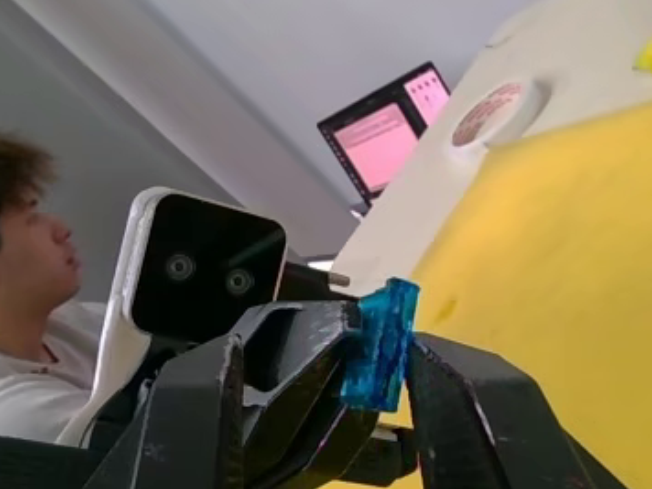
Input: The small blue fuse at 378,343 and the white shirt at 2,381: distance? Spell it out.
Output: thirty-two inches
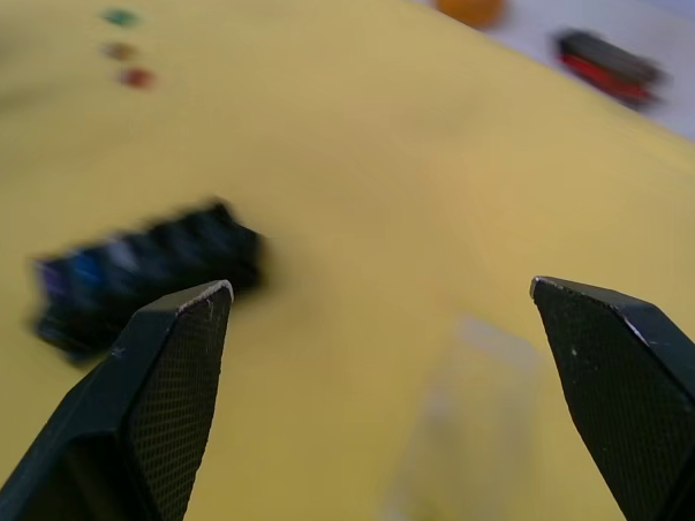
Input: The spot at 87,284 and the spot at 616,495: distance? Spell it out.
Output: eight inches
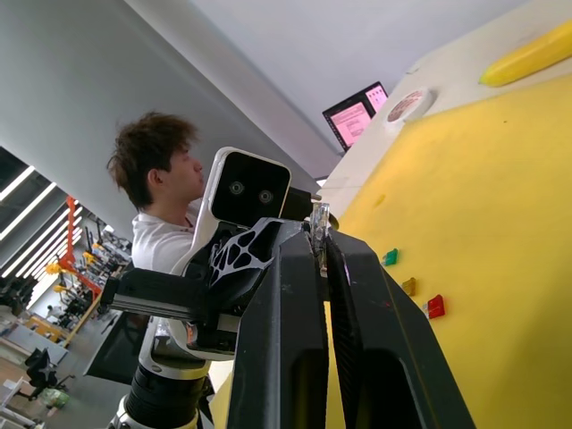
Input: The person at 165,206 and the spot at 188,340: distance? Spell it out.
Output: thirty-two inches
